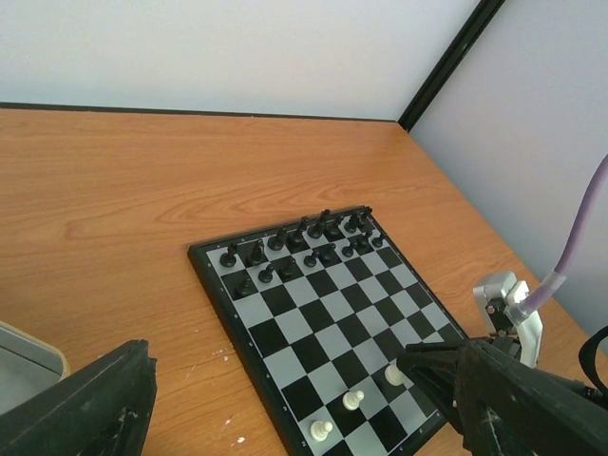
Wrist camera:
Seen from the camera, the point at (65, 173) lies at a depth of 41.3 cm.
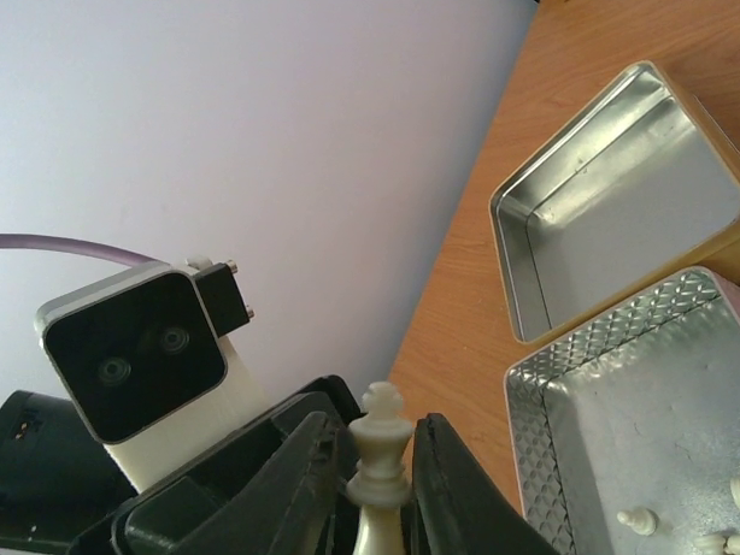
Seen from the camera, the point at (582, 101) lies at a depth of 48.9 cm.
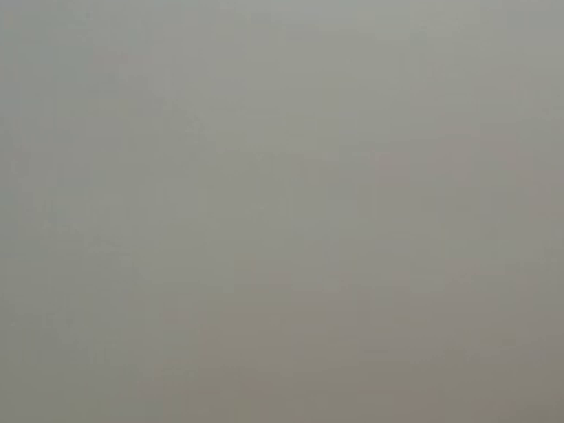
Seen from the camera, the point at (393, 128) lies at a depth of 66.1 cm.
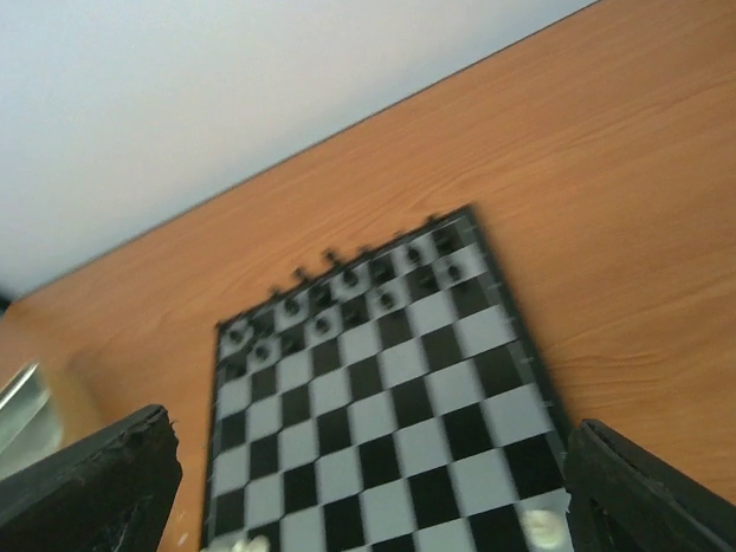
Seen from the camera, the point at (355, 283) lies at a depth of 41.1 cm.
